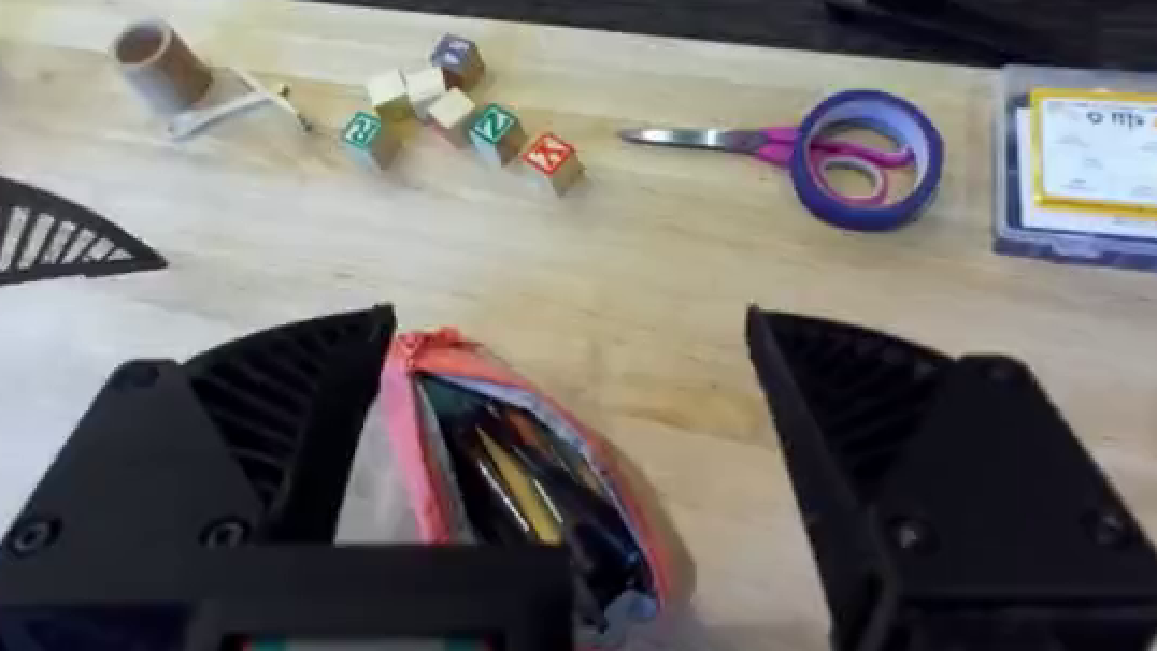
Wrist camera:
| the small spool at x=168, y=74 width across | 5.5 cm |
